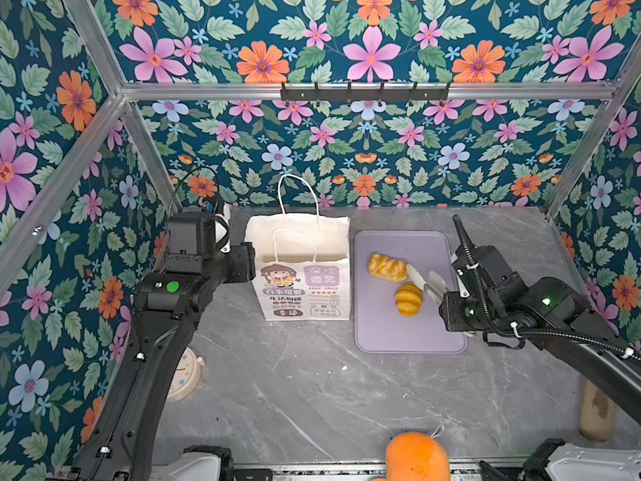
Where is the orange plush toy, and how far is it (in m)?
(418, 467), 0.699 m
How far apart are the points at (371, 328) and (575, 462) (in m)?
0.48
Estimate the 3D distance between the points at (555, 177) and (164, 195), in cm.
118.4
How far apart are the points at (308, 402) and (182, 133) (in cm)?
76.3
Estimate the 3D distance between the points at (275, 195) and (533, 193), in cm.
80.9
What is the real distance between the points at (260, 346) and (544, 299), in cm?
67.1
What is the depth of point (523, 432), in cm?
83.1
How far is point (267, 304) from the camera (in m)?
0.93
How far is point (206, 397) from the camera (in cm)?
88.2
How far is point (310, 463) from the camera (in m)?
0.81
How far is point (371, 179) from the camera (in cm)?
118.3
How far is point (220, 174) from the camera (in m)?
1.17
